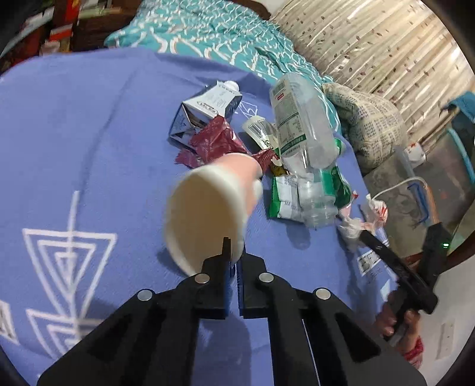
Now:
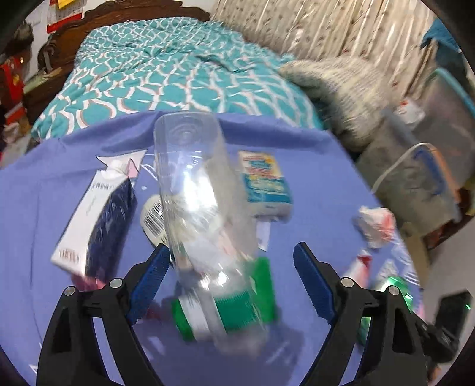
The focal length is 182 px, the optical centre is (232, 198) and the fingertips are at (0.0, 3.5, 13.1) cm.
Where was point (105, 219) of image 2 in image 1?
[232, 106]
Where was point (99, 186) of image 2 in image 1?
[225, 88]
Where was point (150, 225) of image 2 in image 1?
[255, 130]
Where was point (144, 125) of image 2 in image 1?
[235, 76]
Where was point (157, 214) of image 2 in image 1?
[261, 125]
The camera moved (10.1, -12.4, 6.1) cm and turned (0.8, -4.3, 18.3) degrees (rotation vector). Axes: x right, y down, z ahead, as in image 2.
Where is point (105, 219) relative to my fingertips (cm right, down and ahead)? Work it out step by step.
Match in image 1: (232, 106)
Lens distortion: too large to triangulate
Depth by eye ≈ 14.2 cm
Right of the camera ≈ -12.1 cm
Down from the camera ≈ 2.0 cm
From the fingertips = (right, down, depth) - fingertips = (-12.1, 2.0, 14.2) - (0.0, 3.5, 13.1) = (-12.1, -1.5, 1.1) cm
If I closed now, would that point be between the fingertips? no
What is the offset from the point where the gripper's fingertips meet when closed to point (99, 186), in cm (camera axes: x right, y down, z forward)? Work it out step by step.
Match in image 1: (225, 88)
Lens distortion: too large to triangulate
Depth by eye ≈ 15.6 cm
Right of the camera ≈ -14.1 cm
Down from the camera ≈ -1.4 cm
From the fingertips = (right, down, depth) - fingertips = (-14.1, -1.4, 15.6) - (0.0, 3.5, 13.1) = (-14.1, -4.9, 2.5) cm
If I closed now, would that point be between the fingertips? no
